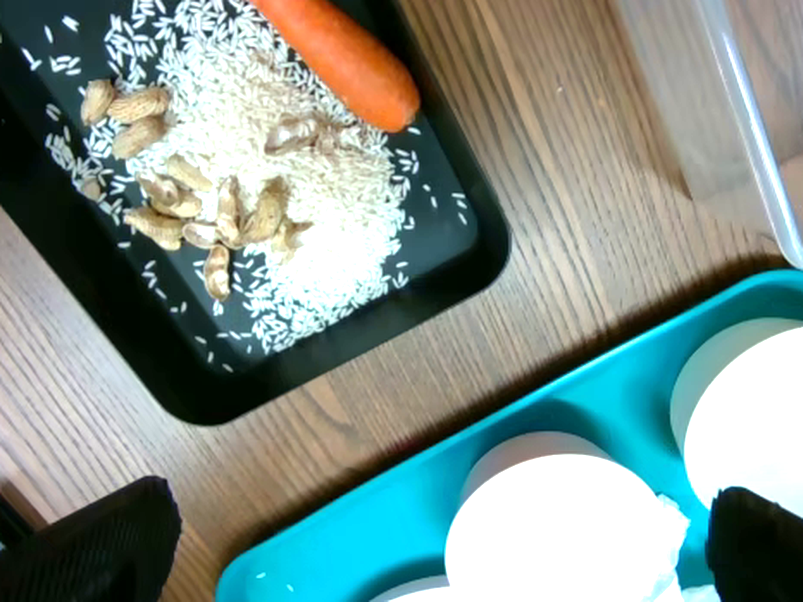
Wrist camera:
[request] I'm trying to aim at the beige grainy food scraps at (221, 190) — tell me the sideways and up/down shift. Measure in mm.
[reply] 106 mm left and 6 mm up
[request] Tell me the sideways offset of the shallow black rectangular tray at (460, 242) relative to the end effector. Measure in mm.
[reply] 9 mm right
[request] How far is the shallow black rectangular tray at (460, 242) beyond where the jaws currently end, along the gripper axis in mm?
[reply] Around 206 mm
